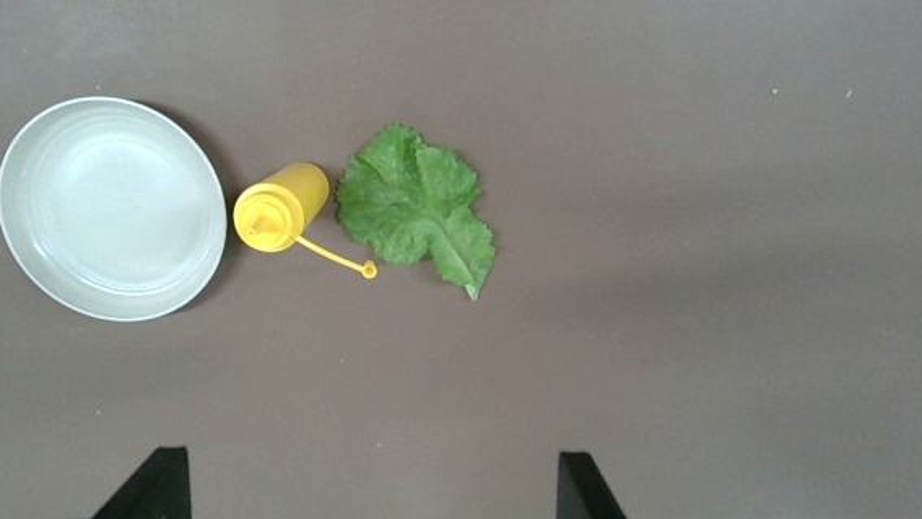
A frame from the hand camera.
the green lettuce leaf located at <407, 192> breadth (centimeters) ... 14.3
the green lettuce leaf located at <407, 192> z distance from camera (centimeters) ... 54.6
